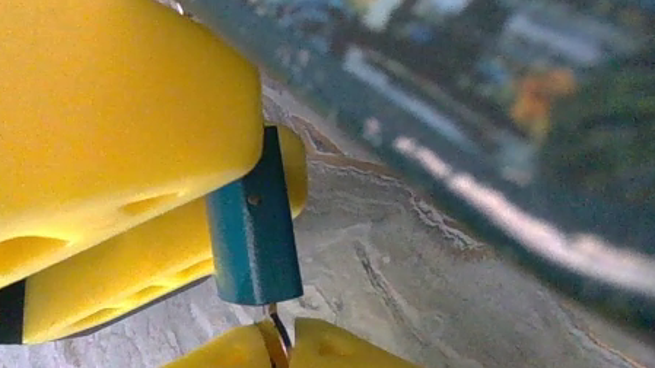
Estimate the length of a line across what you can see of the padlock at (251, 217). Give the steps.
Physical span ≈ 1.3 cm
Endpoints: (209, 224), (291, 212)
Span in pixels = sqrt((291 - 209)^2 + (224 - 212)^2) = 83 px
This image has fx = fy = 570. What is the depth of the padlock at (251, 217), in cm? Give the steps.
Distance from the camera = focal length * physical span / span in pixels = 570 * 1.3 / 83 = 8.9 cm
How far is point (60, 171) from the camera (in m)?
0.051
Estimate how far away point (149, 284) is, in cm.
10.7
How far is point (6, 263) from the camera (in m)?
0.064
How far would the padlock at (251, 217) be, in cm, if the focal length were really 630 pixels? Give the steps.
Distance from the camera = focal length * physical span / span in pixels = 630 * 1.3 / 83 = 9.9 cm
